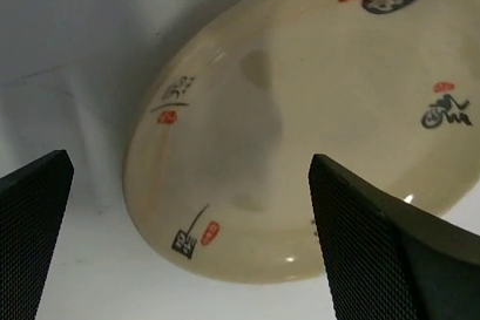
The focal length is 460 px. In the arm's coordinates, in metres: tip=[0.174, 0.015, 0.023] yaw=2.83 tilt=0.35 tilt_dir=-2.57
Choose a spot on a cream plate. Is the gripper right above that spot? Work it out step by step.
Cream plate: at (385, 65)
Going straight down, the gripper lands at: (182, 147)
Gap right in the image: about 0.070 m
Gap up in the image: about 0.023 m
Image right, in the arm's axes = (cos(yaw), sin(yaw)) = (cos(2.83), sin(2.83)) = (-0.952, 0.307)
Image up, in the arm's axes = (-sin(yaw), cos(yaw)) = (-0.307, -0.952)
Move = gap right * image right + gap up * image up = 0.070 * (-0.952, 0.307) + 0.023 * (-0.307, -0.952) = (-0.074, 0.000) m
Goal = tip + move = (0.174, 0.015) + (-0.074, 0.000) = (0.100, 0.015) m
Length of the move = sqrt((-0.074)^2 + 0.000^2) = 0.074 m
Lined up (within 0.02 m)? 0.074 >= 0.02, so no
